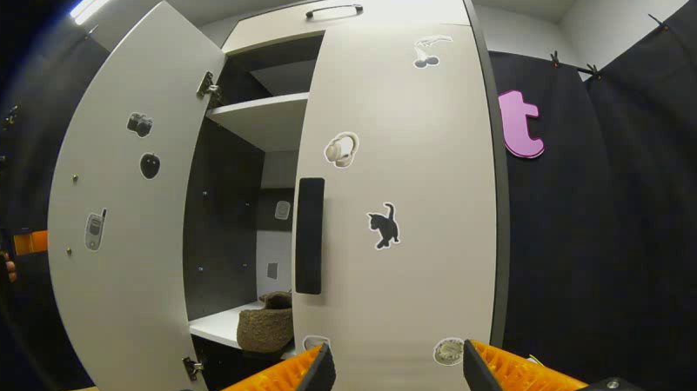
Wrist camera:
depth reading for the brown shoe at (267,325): 0.336 metres.
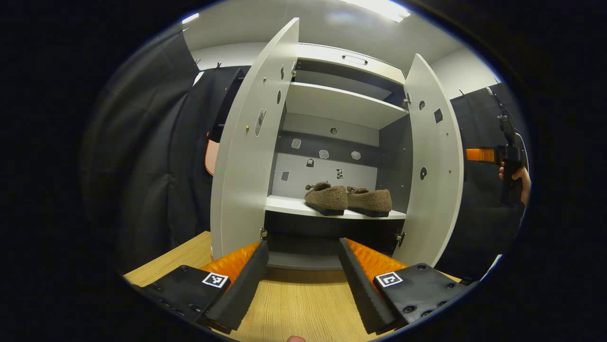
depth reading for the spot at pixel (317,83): 0.654 metres.
